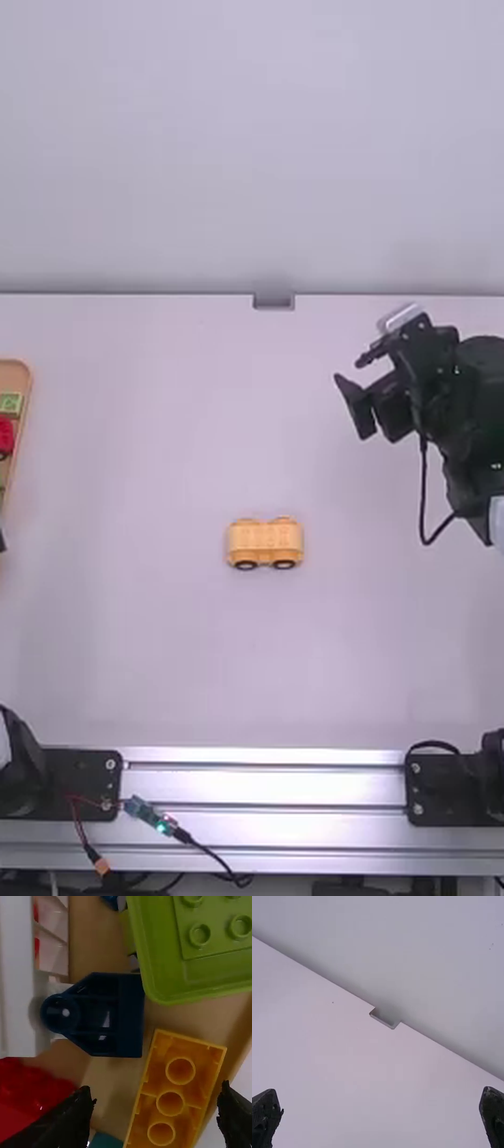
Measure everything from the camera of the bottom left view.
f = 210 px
the upturned yellow block seen at (170, 1102) from fingertips, gripper axes:
right by 0.8 centimetres, down by 0.2 centimetres and back by 0.0 centimetres
